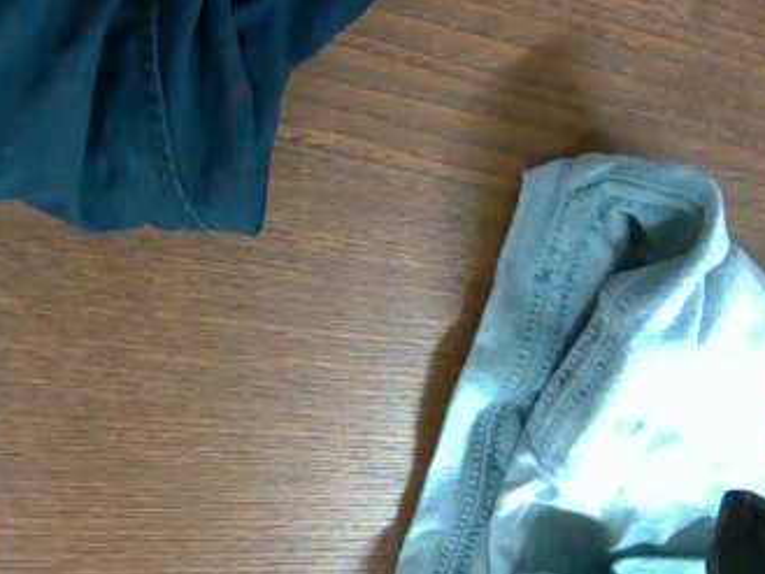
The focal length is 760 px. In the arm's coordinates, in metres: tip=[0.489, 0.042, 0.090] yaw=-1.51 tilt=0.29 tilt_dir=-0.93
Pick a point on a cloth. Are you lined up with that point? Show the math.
Cloth: pixel (656, 393)
Spot straight below the gripper: (250, 291)
Error right in the picture ≈ 0.096 m
Error up in the picture ≈ -0.024 m
Picture right, in the arm's axes = (cos(yaw), sin(yaw)) = (cos(-1.51), sin(-1.51)) = (0.061, -0.998)
Picture up, in the arm's axes = (-sin(yaw), cos(yaw)) = (0.998, 0.061)
Move = error right · picture right + error up · picture up = 0.096 · (0.061, -0.998) + (-0.024) · (0.998, 0.061) = (-0.018, -0.097) m
New position = tip + move = (0.489, 0.042) + (-0.018, -0.097) = (0.471, -0.055) m
Length of the move = √((-0.018)² + (-0.097)²) = 0.099 m
Lined up (within 0.02 m)? 0.099 ≥ 0.02, so no
